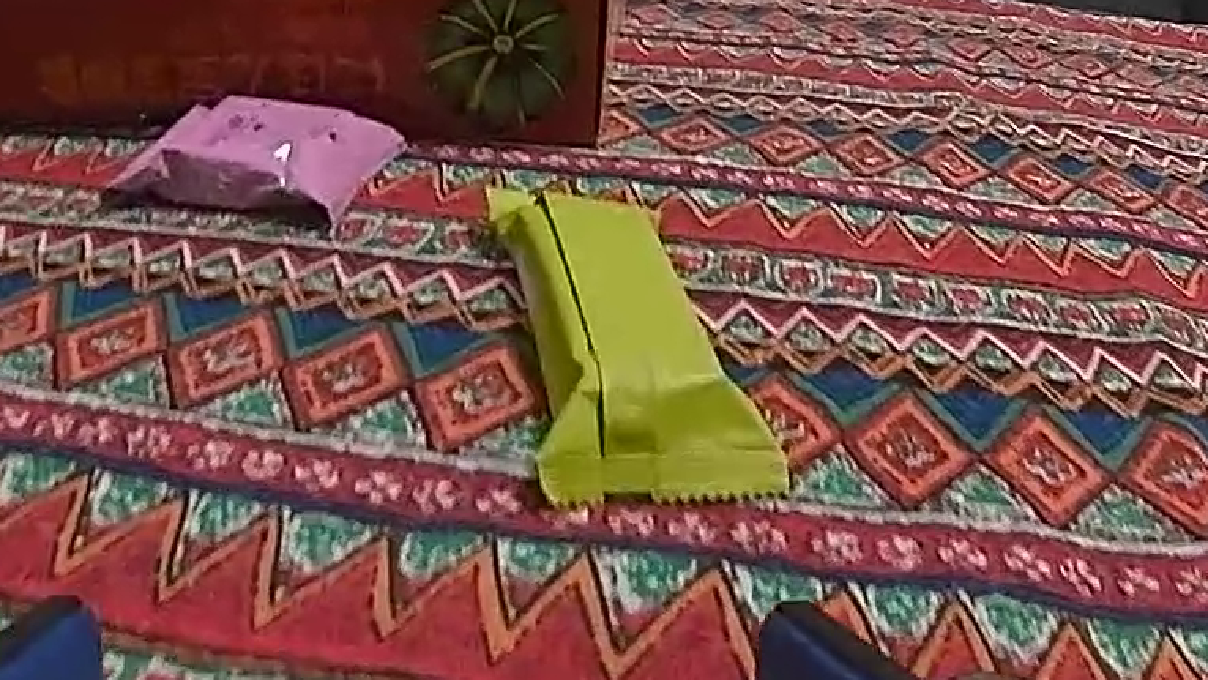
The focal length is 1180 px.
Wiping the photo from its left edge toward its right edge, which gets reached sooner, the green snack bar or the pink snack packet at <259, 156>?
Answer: the pink snack packet
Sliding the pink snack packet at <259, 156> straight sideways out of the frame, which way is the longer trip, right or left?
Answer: right
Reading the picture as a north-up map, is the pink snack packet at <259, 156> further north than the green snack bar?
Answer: yes
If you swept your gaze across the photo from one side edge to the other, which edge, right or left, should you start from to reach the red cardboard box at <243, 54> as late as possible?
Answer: right
